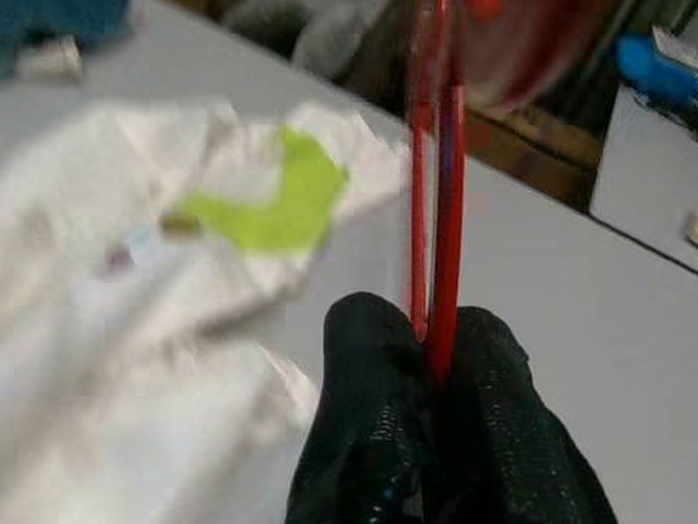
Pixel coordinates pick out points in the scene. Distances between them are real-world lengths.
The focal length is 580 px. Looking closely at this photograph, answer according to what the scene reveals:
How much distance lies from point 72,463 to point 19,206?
7.52 inches

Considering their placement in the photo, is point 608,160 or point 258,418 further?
point 608,160

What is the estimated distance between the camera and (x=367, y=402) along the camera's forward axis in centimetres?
6.4

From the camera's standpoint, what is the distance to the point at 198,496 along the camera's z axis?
23.7 cm

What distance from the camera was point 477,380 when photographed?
71 millimetres

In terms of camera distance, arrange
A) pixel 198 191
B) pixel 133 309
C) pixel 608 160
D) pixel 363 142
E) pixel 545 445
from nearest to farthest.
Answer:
pixel 545 445, pixel 133 309, pixel 198 191, pixel 363 142, pixel 608 160

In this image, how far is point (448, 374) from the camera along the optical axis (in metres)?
0.08

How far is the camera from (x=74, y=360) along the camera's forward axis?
24.5 centimetres

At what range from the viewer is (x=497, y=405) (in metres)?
0.07

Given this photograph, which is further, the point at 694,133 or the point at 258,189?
the point at 694,133

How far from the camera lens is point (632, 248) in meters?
0.59

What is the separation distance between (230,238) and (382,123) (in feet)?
1.06

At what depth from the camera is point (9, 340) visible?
0.25 metres

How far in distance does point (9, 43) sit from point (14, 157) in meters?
0.16

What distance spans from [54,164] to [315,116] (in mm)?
251

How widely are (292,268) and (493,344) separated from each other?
312 millimetres

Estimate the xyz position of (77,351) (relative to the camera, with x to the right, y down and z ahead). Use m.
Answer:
(-0.116, 0.039, 0.249)

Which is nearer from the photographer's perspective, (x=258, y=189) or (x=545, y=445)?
(x=545, y=445)

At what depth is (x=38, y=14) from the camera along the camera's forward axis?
503 millimetres

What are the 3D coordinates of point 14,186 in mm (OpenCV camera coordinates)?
(-201, -45, 354)

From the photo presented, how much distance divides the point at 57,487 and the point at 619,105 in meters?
1.05

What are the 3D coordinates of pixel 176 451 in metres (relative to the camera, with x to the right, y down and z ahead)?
(-0.069, 0.076, 0.231)

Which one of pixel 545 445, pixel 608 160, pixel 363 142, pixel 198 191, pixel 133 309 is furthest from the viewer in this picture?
pixel 608 160
